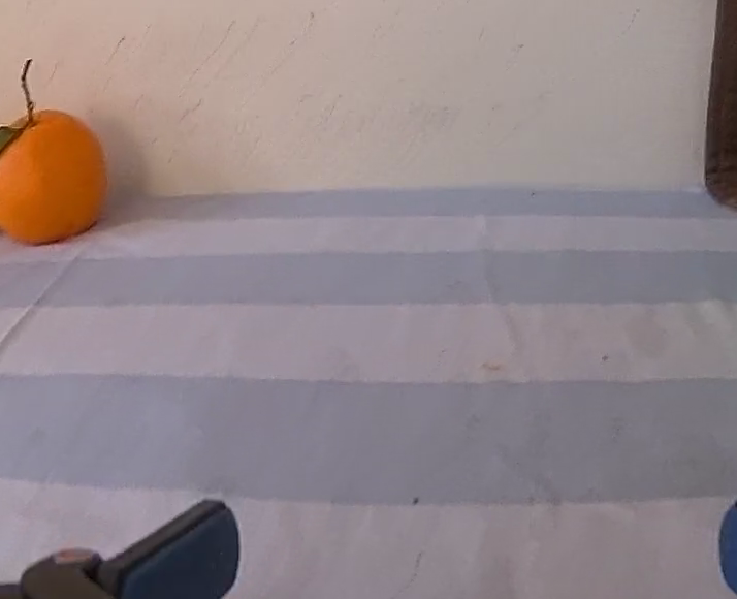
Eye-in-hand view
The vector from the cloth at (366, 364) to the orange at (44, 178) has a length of 25.4 centimetres.
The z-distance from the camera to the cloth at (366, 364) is 28.2 centimetres.
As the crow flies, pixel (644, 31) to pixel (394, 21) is 15.7 centimetres.
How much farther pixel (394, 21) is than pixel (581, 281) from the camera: 12.3 centimetres.
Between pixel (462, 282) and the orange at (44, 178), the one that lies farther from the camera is the orange at (44, 178).
